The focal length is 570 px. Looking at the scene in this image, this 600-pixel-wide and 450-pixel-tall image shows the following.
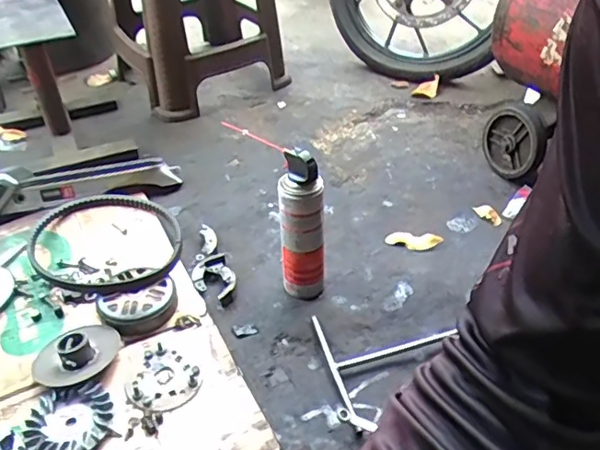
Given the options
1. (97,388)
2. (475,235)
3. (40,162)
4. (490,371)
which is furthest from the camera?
(40,162)

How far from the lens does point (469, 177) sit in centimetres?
113.3

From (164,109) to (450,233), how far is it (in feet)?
2.290

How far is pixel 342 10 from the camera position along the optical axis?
1.398 meters

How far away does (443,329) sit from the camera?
0.844 meters

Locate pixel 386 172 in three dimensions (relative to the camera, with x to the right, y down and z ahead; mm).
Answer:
(175, -107, 1157)

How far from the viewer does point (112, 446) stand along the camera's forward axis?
70.1cm

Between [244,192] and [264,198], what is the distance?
0.140 ft

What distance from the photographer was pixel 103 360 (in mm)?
791

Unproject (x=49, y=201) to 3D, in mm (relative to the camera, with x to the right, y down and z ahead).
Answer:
(-466, -43, 1060)

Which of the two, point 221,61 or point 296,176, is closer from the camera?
point 296,176

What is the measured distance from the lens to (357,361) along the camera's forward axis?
2.637 feet

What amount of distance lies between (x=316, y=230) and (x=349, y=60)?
76.9 centimetres

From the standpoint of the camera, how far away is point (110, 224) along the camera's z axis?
1043mm

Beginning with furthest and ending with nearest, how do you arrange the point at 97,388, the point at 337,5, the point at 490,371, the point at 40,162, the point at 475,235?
the point at 337,5 > the point at 40,162 > the point at 475,235 > the point at 97,388 > the point at 490,371

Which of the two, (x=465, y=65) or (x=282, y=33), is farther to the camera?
(x=282, y=33)

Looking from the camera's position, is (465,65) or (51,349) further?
(465,65)

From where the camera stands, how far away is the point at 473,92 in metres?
1.350

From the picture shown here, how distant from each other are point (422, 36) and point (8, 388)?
1167 mm

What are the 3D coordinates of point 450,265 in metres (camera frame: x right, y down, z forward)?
(0.250, 0.067, 0.947)

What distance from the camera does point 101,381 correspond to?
0.760 meters

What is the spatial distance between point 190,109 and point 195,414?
0.760 m

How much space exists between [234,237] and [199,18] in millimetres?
768
